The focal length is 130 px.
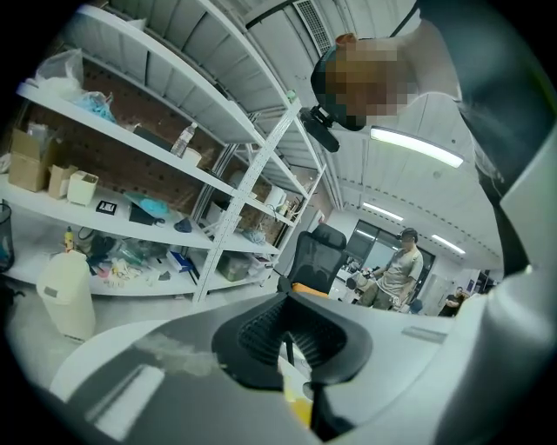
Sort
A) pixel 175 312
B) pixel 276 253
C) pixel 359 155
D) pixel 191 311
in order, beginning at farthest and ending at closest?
1. pixel 359 155
2. pixel 276 253
3. pixel 191 311
4. pixel 175 312

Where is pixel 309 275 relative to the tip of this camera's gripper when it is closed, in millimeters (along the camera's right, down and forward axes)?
(228, 382, 939)

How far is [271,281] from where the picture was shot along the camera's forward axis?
196.1 centimetres

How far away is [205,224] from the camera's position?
1.22 meters

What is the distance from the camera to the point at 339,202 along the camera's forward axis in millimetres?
4040

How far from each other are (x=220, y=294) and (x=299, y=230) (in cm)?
164.1

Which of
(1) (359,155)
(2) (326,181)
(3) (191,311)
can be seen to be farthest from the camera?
(2) (326,181)

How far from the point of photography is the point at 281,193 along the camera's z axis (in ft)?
4.52

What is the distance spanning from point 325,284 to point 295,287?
0.29m

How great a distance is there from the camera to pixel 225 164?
1.23 meters

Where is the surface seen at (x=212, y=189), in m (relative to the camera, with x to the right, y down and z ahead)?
(-0.702, -0.354, 1.236)

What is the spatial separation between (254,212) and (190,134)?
1.41 metres

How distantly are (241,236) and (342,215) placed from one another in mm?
4307

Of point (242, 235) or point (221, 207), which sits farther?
point (242, 235)

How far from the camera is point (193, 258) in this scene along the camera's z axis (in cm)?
118.3

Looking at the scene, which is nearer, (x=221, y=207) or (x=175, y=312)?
(x=175, y=312)

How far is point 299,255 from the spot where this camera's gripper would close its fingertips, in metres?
0.98

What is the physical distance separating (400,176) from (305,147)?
2.13m

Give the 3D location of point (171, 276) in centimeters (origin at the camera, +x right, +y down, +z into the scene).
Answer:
(-84.9, 40.6, 79.8)

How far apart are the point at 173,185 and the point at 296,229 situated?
194.4cm

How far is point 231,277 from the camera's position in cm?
118.5

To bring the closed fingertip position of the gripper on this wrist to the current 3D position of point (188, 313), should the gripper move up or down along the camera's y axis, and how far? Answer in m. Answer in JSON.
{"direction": "down", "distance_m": 0.630}

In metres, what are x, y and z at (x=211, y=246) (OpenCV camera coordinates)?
(-0.496, 0.159, 0.870)

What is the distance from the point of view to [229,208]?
0.87 metres

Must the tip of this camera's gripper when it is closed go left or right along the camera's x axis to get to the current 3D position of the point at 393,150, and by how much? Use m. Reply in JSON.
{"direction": "right", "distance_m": 1.786}

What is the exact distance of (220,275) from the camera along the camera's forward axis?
1194 millimetres

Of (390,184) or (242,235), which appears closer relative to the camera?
(242,235)
